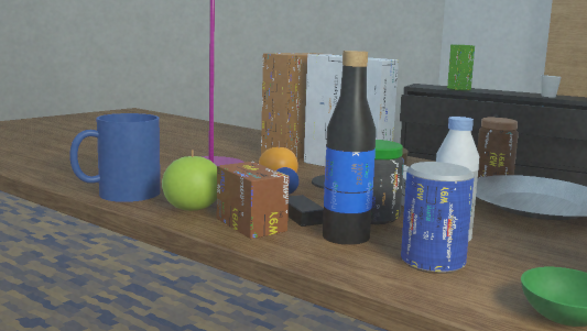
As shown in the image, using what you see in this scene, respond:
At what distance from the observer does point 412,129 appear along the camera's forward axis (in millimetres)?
2432

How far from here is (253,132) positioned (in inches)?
55.67

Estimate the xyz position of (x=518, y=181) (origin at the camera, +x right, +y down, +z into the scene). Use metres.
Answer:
(0.382, 0.029, 0.958)

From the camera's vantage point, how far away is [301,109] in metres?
1.129

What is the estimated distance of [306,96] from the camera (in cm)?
108.8

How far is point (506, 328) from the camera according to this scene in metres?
0.509

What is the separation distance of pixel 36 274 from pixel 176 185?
5.246 feet

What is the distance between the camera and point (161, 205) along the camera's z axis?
843mm

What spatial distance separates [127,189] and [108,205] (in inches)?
1.26

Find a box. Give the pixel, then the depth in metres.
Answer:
[252,199], 0.706 metres

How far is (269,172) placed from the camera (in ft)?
2.439

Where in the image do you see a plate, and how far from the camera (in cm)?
(541, 197), 90.6 cm

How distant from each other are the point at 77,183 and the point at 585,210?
2.557 ft

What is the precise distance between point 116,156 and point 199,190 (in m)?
0.142

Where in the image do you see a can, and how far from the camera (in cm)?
(436,217), 60.4 cm

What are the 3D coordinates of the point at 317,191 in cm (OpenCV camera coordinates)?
(3.9, 4.2, 92.5)

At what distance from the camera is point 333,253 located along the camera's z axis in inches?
26.61

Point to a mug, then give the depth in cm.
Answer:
(123, 156), 83.9 cm
